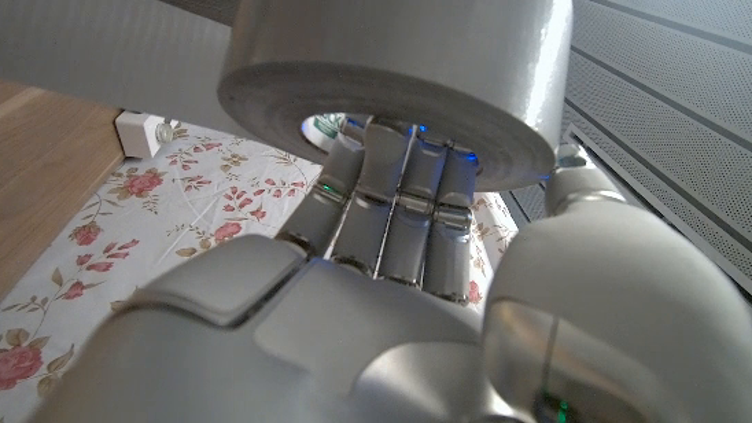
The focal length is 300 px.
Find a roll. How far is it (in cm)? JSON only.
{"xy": [416, 37], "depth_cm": 6.8}
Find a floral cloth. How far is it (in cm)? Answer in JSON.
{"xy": [218, 191], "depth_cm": 58.3}
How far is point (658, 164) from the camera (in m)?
1.15
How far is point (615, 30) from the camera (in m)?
1.34
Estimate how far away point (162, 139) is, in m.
0.62
